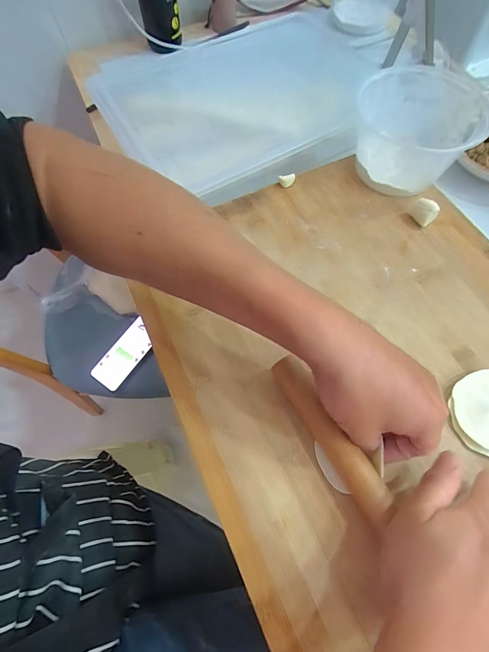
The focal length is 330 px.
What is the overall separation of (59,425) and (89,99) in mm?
1021

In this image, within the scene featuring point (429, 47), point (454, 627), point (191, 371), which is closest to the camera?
point (454, 627)

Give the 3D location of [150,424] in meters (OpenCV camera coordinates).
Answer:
(-0.310, 0.325, 1.087)

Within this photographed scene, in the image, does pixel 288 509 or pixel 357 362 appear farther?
pixel 288 509

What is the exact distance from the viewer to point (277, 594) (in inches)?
9.66

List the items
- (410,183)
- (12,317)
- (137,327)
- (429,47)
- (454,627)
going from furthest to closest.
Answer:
(12,317) → (137,327) → (429,47) → (410,183) → (454,627)

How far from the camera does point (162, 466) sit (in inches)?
33.60

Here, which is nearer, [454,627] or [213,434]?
[454,627]

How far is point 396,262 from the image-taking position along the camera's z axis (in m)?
0.370

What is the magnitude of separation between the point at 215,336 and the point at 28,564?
293 millimetres

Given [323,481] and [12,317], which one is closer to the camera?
[323,481]

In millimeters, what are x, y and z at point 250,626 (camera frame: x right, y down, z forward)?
(6, 309, 338)

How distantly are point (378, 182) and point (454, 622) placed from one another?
0.402 metres

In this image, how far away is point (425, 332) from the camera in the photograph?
34.0 centimetres

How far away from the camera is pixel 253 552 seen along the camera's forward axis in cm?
25.8

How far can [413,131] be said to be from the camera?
450 mm

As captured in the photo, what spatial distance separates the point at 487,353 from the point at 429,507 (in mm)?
179

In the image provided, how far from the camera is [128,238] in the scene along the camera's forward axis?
0.721ft

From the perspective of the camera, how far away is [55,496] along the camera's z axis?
1.194 feet

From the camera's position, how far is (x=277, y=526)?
264 millimetres

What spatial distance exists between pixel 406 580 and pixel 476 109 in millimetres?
577

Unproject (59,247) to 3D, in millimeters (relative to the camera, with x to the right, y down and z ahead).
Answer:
(-144, -61, 256)

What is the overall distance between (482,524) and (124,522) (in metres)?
0.375
